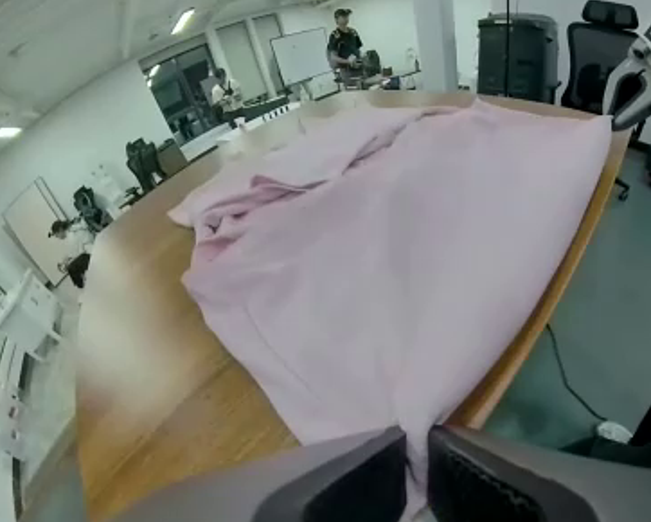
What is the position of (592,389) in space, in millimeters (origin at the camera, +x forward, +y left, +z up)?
(543, -855, -417)

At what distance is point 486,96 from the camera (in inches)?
24.03

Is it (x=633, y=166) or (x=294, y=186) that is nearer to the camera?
(x=294, y=186)

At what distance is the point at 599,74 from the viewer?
96.7cm

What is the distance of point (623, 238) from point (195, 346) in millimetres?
1823

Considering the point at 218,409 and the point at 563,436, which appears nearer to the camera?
the point at 218,409

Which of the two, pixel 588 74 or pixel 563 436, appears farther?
pixel 588 74

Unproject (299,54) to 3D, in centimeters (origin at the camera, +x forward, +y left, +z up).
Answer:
(464.9, 68.3, 379.7)

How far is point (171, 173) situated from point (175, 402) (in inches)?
251.39

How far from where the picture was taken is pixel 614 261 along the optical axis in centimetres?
84.5

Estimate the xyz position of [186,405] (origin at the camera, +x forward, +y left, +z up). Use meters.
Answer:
(0.219, 0.129, -0.120)

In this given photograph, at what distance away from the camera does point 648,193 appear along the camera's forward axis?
102.9cm

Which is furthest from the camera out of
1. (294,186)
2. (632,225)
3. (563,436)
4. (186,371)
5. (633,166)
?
(633,166)

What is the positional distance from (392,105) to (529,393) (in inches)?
38.94

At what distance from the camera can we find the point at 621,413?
43.9 cm

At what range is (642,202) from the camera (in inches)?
39.35

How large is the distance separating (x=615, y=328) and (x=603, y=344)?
4.70 inches

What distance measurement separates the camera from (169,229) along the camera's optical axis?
20.77 inches

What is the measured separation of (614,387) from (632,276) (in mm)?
664

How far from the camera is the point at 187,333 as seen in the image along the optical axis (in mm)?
286

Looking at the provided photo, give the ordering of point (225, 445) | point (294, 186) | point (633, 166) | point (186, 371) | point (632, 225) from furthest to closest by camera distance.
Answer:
point (633, 166) > point (632, 225) > point (294, 186) > point (186, 371) > point (225, 445)

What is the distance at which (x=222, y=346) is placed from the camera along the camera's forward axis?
253 millimetres

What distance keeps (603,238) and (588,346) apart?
2.413 feet
